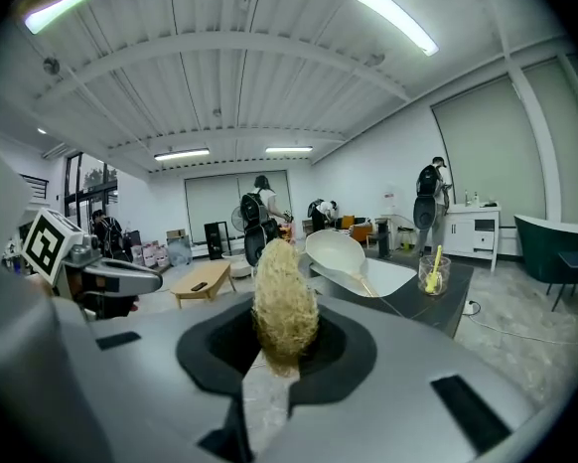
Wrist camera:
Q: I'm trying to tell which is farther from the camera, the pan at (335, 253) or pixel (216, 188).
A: Pixel (216, 188).
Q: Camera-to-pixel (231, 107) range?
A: 1.85 metres.
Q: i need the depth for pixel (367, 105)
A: 2.11 metres.
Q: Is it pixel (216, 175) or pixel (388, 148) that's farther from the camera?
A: Pixel (216, 175).
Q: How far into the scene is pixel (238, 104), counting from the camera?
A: 1.81 metres.
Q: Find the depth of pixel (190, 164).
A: 3.63 metres.
